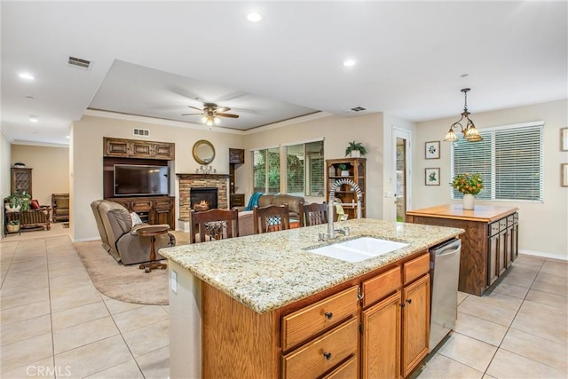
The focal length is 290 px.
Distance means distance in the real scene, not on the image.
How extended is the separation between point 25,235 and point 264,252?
824 cm

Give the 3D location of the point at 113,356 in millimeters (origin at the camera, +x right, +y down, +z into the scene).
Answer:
(-1303, 1272, 2193)

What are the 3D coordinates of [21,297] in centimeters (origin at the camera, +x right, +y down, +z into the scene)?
(-297, 123, 326)

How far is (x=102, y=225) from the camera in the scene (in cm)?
500

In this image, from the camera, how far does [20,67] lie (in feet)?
10.6

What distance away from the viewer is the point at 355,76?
362 centimetres

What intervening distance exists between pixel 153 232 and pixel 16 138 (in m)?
8.26

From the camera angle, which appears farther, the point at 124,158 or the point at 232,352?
the point at 124,158

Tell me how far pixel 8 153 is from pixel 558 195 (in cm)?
1306

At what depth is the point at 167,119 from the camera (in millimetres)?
7211

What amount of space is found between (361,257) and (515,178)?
15.9ft

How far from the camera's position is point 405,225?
265cm

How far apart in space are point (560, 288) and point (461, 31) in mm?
3313

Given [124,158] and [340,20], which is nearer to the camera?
[340,20]

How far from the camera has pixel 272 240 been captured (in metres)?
2.05

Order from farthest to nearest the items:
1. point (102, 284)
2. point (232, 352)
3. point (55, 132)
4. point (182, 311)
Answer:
point (55, 132) > point (102, 284) > point (182, 311) > point (232, 352)

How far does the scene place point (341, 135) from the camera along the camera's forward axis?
6.22 meters

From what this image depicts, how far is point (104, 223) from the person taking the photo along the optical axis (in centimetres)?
477

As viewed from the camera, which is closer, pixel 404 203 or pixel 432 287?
pixel 432 287

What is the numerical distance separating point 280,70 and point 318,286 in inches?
112

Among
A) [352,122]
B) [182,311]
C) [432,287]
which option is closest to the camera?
[182,311]

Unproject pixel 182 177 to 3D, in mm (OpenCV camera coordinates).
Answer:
(-2632, -322, 7449)

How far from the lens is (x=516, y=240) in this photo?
433 cm
